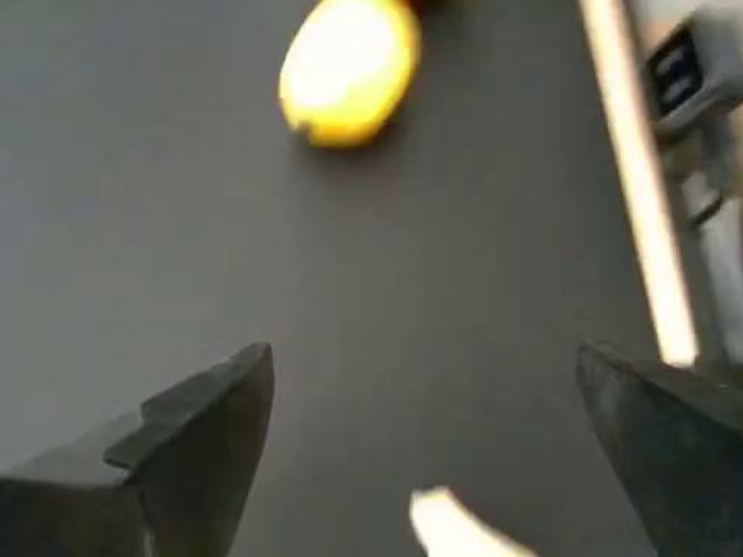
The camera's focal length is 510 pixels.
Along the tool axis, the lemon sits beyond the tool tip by 5 inches.
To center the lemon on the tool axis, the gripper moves 1 inch left and 3 inches up.
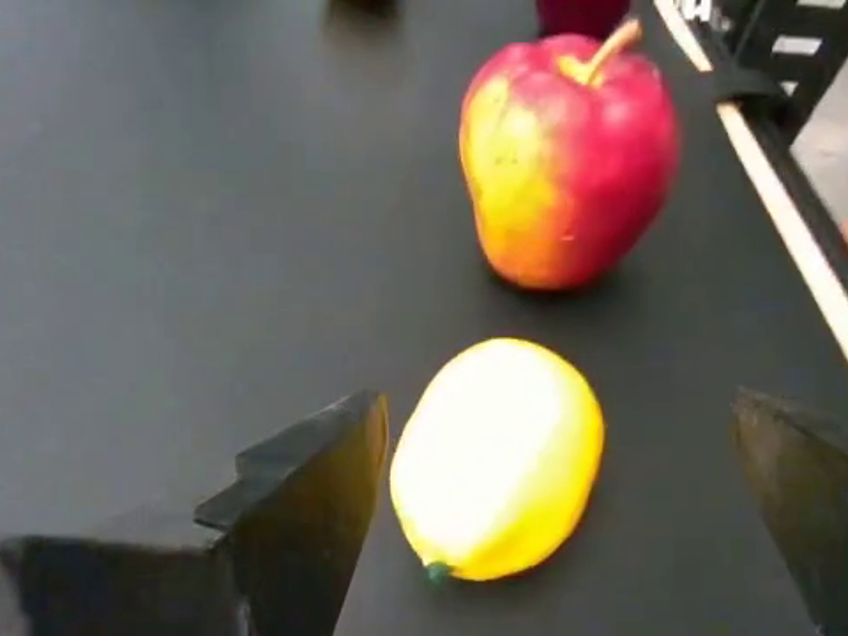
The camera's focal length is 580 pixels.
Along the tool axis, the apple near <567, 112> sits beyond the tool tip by 3 inches.
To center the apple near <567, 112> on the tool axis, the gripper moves 0 inches right and 2 inches up.
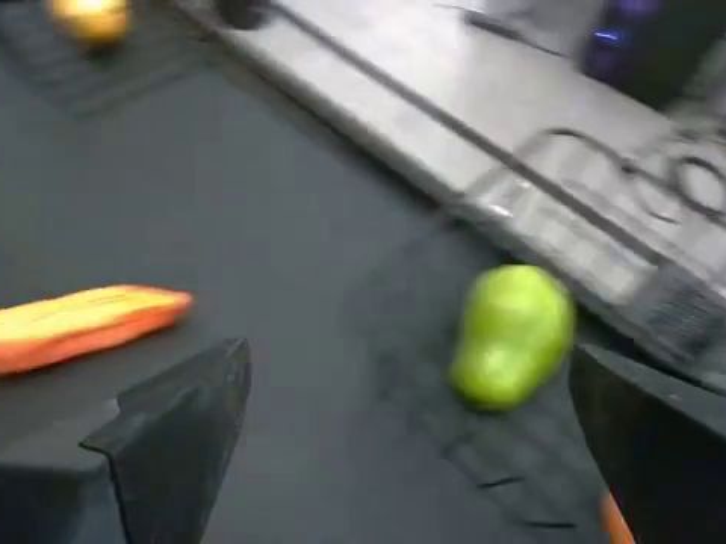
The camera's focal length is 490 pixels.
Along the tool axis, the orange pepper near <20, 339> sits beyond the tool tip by 6 inches.
